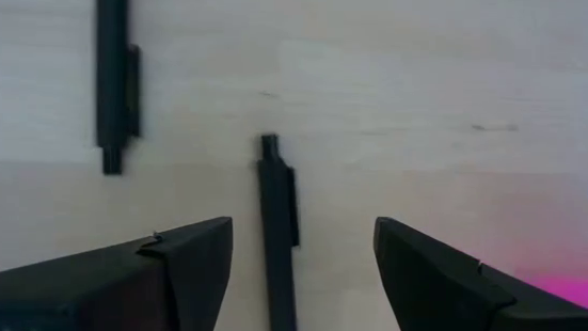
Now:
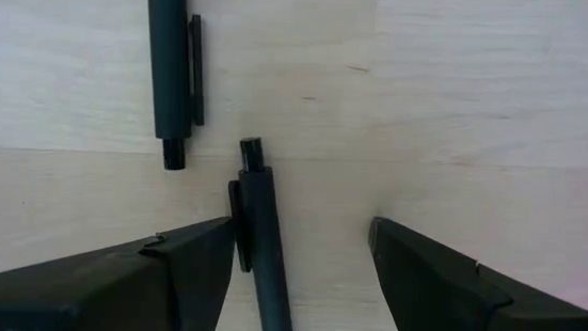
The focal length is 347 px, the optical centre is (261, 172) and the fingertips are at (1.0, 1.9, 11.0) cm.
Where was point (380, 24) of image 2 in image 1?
[283, 62]
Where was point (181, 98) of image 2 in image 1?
[121, 112]
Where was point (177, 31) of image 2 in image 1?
[120, 56]
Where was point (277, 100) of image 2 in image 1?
[203, 118]
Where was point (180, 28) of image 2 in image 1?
[122, 55]
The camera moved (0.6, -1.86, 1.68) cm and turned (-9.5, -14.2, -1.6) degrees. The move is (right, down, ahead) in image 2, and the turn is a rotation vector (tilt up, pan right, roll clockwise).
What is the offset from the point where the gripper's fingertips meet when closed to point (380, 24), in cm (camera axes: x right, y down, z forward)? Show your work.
Match in image 1: (283, 62)
Lens distortion: small
Without the rotation = (283, 62) rotated by (9.5, 14.2, 1.6) degrees = (382, -12)
Disparity in y = -12 − 24 = -36 px
Pixels from centre = -12 − 172 = -184 px
Depth = (focal length × move down − pixels from centre × move ahead) ÷ disparity = (347 × (-1.86) − (-184) × 1.68) ÷ (-36) = (-645.42 − (-309.12)) ÷ (-36) = -336.3 ÷ (-36) = 9.3 cm
Right of the camera = (x − centre x) × depth ÷ focal length = (380 − 261) × 9.3 ÷ 347 = 3.2 cm
Down from the camera = (y − centre y) × depth ÷ focal length = (24 − 172) × 9.3 ÷ 347 = -4.0 cm
From the fingertips = (right, down, depth) − fingertips = (3.2, -4.0, 9.3) − (1.0, 1.9, 11.0) = (2.2, -5.9, -1.7) cm
Would the fingertips close on that exact spot? no
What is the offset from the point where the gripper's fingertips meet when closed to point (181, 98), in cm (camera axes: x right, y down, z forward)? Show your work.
Match in image 1: (121, 112)
Lens distortion: small
Without the rotation = (121, 112) rotated by (9.5, 14.2, 1.6) degrees = (212, 54)
Disparity in y = 54 − 98 = -44 px
Pixels from centre = 54 − 172 = -118 px
Depth = (focal length × move down − pixels from centre × move ahead) ÷ disparity = (347 × (-1.86) − (-118) × 1.68) ÷ (-44) = (-645.42 − (-198.24)) ÷ (-44) = -447.18 ÷ (-44) = 10.2 cm
Right of the camera = (x − centre x) × depth ÷ focal length = (181 − 261) × 10.2 ÷ 347 = -2.4 cm
Down from the camera = (y − centre y) × depth ÷ focal length = (98 − 172) × 10.2 ÷ 347 = -2.2 cm
From the fingertips = (right, down, depth) − fingertips = (-2.4, -2.2, 10.2) − (1.0, 1.9, 11.0) = (-3.4, -4.1, -0.8) cm
Would the fingertips close on that exact spot? no
